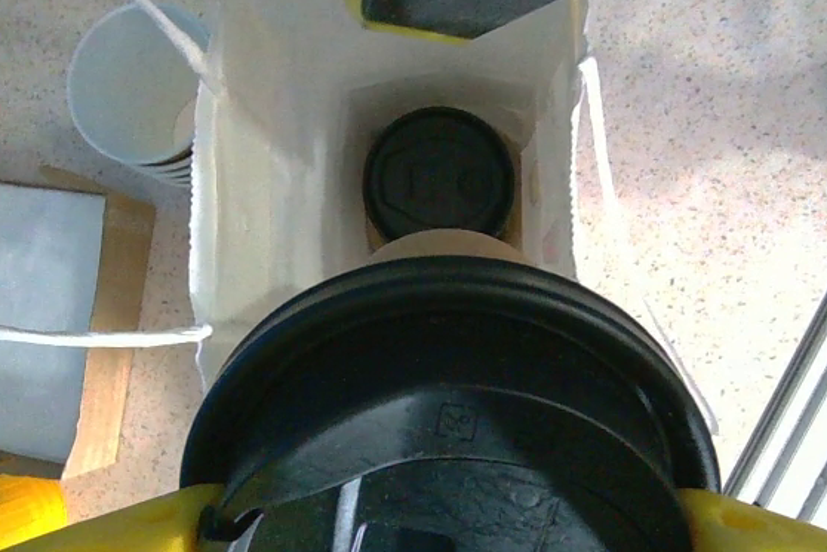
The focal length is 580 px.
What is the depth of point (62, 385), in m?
0.439
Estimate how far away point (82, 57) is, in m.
0.311
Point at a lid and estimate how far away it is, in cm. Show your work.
Position in the image: (437, 171)
Endpoints: (364, 175), (514, 169)
Apparent size = sqrt((514 - 364)^2 + (175 - 169)^2) = 150 px
Physical size ≈ 8.4 cm
Distance = focal length * physical size / apparent size = 580 * 8.4 / 150 = 32.5 cm
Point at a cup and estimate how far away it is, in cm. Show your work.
Position in the image: (132, 85)
Endpoints: (125, 163), (139, 9)
Apparent size = sqrt((139 - 125)^2 + (163 - 9)^2) = 155 px
Physical size ≈ 8.5 cm
Distance = focal length * physical size / apparent size = 580 * 8.5 / 155 = 31.8 cm
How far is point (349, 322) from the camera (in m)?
0.079
